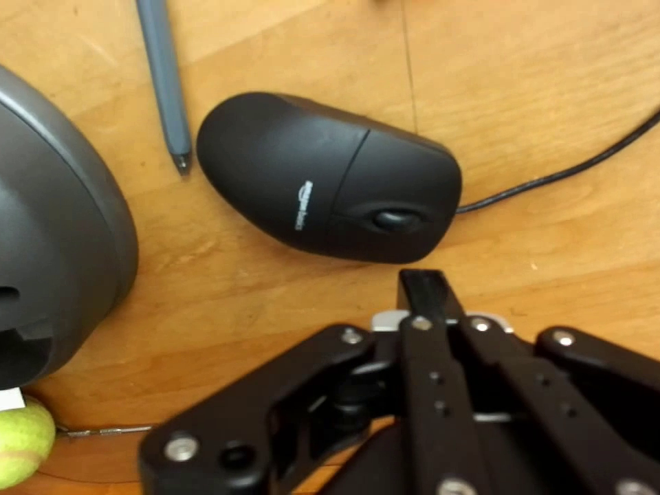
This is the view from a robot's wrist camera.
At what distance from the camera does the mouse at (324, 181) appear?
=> Roughly 0.182 m.
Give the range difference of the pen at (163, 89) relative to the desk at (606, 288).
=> Roughly -0.032 m.
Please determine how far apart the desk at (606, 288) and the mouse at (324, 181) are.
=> Roughly 0.139 m.
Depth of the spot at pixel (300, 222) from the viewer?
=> Roughly 0.192 m.
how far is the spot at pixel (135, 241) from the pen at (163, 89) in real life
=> Roughly 0.090 m.
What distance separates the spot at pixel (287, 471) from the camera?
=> Roughly 0.098 m.
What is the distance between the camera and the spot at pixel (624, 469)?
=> Roughly 0.072 m.
